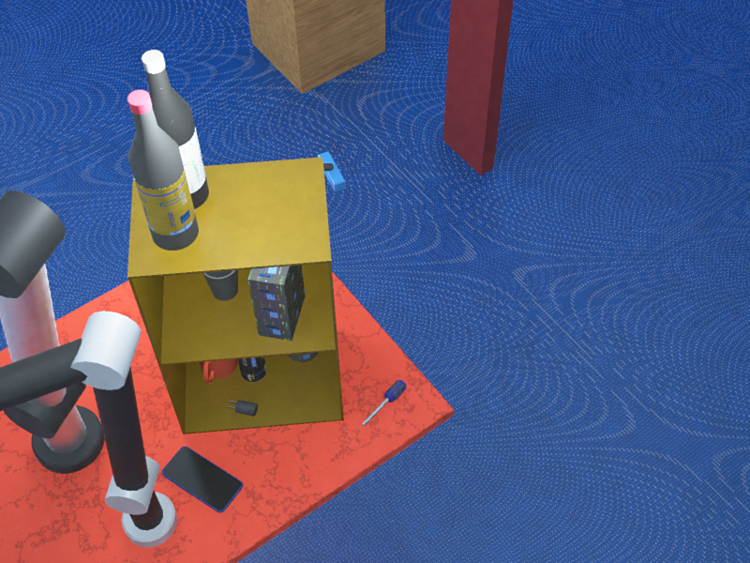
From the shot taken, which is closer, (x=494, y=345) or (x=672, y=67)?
(x=494, y=345)

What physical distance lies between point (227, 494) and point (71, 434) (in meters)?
0.315

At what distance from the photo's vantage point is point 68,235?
3499 millimetres

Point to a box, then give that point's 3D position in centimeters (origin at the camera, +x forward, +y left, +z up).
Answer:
(277,299), at (178.8, 16.7, -3.1)

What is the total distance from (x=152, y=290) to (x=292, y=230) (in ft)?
1.005

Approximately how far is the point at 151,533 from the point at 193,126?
0.782 meters

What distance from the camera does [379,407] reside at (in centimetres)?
209.7

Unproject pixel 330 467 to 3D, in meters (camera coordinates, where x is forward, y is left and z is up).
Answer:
(2.041, 0.087, -0.362)

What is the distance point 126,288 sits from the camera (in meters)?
2.294

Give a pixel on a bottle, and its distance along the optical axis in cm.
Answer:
(160, 179), 154.1 cm

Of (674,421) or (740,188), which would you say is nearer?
(674,421)

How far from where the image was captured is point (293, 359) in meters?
2.166

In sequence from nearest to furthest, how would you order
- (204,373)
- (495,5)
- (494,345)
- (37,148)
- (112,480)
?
1. (112,480)
2. (204,373)
3. (495,5)
4. (494,345)
5. (37,148)

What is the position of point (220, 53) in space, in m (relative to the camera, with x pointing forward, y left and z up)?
(4.002, 0.588, 0.870)

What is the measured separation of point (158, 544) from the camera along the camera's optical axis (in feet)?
6.394

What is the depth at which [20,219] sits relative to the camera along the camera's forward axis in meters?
1.451

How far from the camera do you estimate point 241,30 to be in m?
4.074

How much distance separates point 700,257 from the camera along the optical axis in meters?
3.413

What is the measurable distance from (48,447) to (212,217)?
0.646 metres
